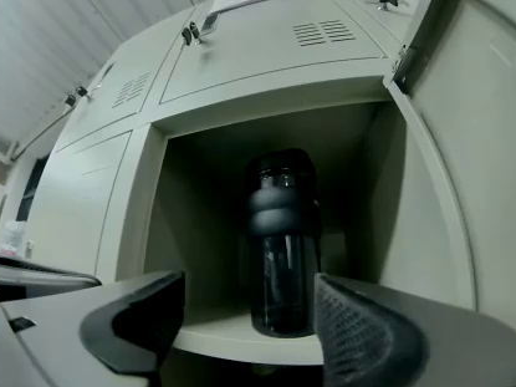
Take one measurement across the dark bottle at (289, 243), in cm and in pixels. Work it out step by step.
Actual span ~ 7.4 cm
Endpoints: (249, 245), (318, 242)
Span in pixels = sqrt((318 - 249)**2 + (245 - 242)**2) = 69 px
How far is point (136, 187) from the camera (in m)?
0.169
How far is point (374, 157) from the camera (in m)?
0.237
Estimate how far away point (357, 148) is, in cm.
28.4
